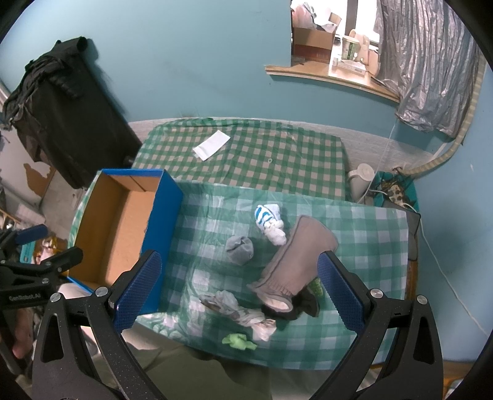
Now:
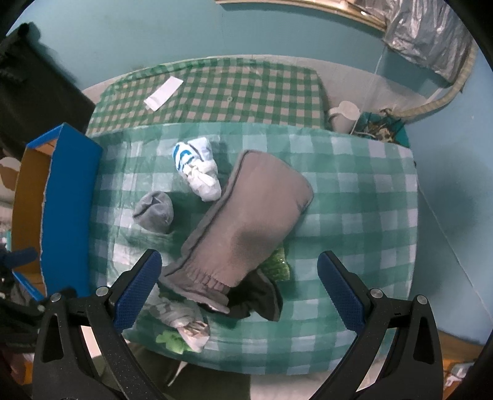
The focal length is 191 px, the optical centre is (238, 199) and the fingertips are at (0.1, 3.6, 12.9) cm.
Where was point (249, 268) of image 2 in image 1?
[305, 284]
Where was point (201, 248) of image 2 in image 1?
[278, 272]
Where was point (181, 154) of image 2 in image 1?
[263, 214]
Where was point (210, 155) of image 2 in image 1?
[280, 217]
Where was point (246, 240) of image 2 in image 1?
[303, 268]
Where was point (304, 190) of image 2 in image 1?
[333, 241]
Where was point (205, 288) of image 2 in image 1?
[282, 294]
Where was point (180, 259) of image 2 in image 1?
[262, 279]
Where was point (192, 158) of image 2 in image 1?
[270, 217]
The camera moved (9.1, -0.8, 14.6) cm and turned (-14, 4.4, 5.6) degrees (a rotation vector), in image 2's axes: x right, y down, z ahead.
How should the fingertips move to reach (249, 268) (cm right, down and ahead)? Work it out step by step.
Same point in image 1: (305, 284)
Lens distortion: too large to triangulate
Depth ~ 17.8 cm
Right of the camera ~ 1.0 cm
Down from the camera ~ 6.8 cm
From the fingertips = (right, down, depth) - fingertips = (1.0, 6.8, 17.8) - (0.1, 3.6, 12.9) = (0.9, 3.2, 4.9) cm
Between the fingers? no
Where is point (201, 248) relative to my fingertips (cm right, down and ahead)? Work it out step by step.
Same point in image 1: (278, 272)
Lens distortion: too large to triangulate
Depth ~ 18.7 cm
Right of the camera ~ -3.8 cm
Down from the camera ~ 5.0 cm
From the fingertips = (right, down, depth) - fingertips = (-3.8, 5.0, 18.7) - (0.1, 3.6, 12.9) = (-3.9, 1.4, 5.8) cm
Between the fingers? no
